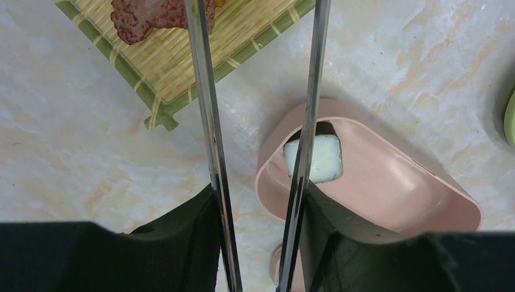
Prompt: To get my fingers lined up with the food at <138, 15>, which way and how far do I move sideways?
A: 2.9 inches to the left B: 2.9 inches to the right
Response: A: 2.9 inches to the left

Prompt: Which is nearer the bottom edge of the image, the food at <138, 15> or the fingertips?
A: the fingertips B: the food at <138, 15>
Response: A: the fingertips

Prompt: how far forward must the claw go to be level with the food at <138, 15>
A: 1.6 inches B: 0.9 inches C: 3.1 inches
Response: C: 3.1 inches

